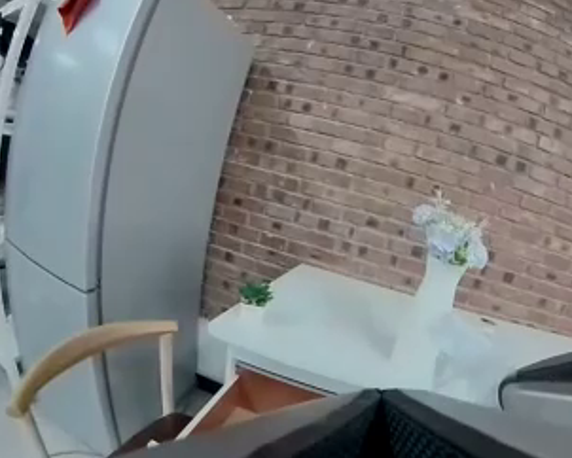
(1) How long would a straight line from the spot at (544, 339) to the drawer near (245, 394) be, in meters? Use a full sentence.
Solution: The actual distance between the spot at (544, 339) and the drawer near (245, 394) is close to 1.044 m.
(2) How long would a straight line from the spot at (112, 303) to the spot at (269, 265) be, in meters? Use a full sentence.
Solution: The actual distance between the spot at (112, 303) and the spot at (269, 265) is close to 0.581 m.
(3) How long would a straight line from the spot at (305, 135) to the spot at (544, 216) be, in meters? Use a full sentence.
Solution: The actual distance between the spot at (305, 135) and the spot at (544, 216) is close to 0.964 m.
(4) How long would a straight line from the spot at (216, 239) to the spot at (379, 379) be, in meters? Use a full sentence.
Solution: The actual distance between the spot at (216, 239) and the spot at (379, 379) is close to 0.945 m.
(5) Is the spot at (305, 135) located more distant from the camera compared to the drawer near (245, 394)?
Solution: yes
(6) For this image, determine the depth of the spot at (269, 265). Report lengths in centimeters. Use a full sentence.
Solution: From the viewpoint of this photo, the spot at (269, 265) is 118.0 cm away.
